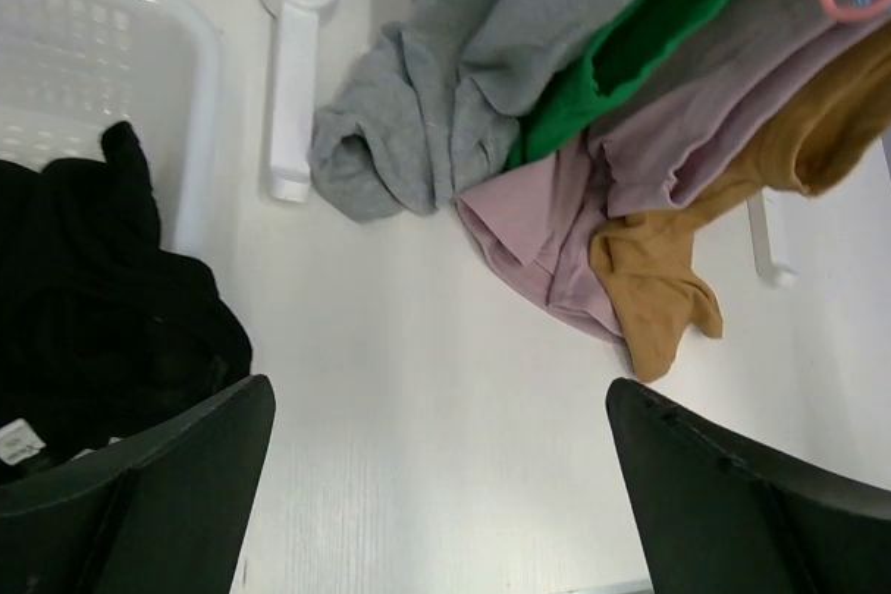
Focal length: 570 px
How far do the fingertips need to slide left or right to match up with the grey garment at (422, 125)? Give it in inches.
left: 0.9 inches
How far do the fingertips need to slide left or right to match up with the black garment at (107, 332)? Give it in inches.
left: 6.5 inches
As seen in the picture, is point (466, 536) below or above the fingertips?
below
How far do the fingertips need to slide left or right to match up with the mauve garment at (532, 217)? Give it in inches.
right: 2.6 inches
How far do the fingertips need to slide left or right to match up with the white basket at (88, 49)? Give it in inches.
left: 8.2 inches
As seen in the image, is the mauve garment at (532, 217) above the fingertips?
yes
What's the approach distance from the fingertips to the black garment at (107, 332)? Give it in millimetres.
86 millimetres
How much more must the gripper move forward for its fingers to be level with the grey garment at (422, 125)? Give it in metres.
0.314 metres
